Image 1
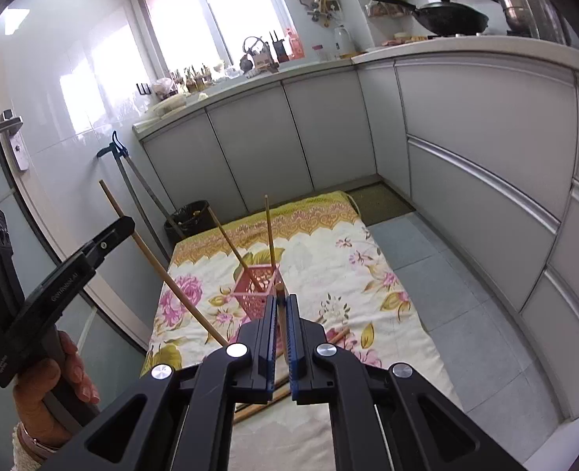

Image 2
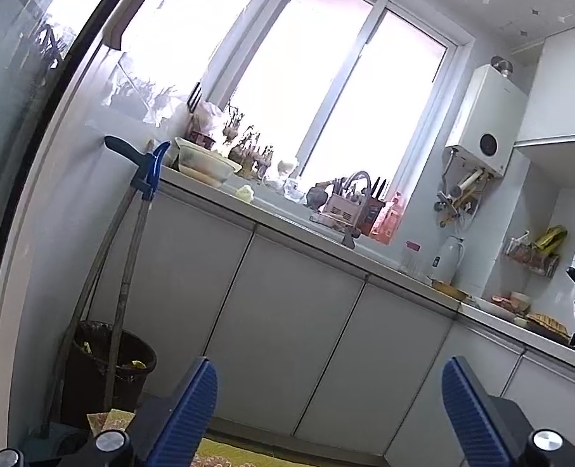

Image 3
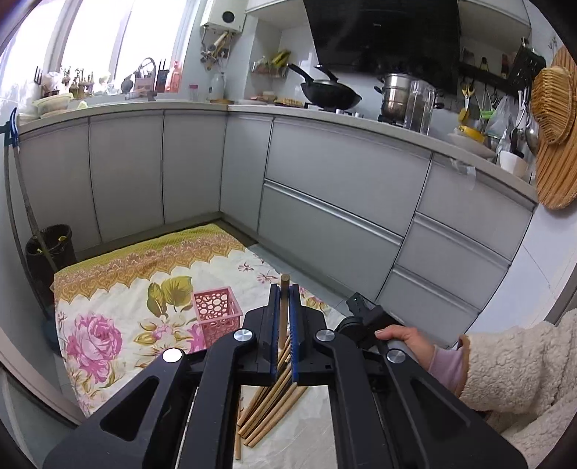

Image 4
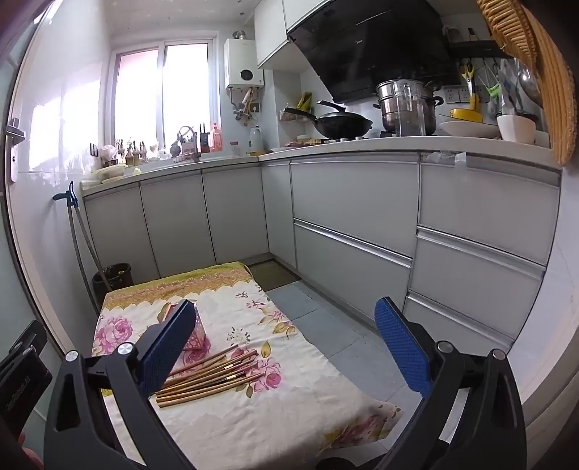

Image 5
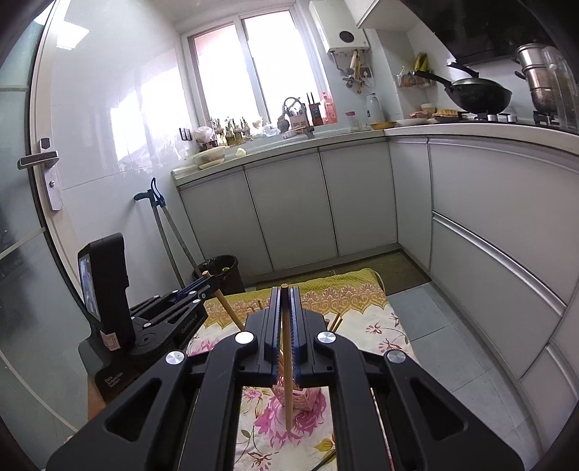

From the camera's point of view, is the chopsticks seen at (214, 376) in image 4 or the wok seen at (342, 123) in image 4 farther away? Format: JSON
{"value": "wok"}
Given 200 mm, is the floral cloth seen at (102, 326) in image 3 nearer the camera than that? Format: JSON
{"value": false}
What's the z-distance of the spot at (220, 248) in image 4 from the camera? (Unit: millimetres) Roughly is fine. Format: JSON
{"value_mm": 1457}
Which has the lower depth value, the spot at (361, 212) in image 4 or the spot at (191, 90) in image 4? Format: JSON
{"value": "spot at (361, 212) in image 4"}
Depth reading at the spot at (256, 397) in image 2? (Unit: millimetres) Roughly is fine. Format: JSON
{"value_mm": 1222}
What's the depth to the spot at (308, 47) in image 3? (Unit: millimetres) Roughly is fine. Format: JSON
{"value_mm": 1251}
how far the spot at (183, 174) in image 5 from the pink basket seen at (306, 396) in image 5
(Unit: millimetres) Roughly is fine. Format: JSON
{"value_mm": 1267}
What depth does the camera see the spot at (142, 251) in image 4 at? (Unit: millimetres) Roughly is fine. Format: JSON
{"value_mm": 1186}
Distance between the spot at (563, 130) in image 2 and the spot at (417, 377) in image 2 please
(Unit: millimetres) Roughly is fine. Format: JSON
{"value_mm": 1193}
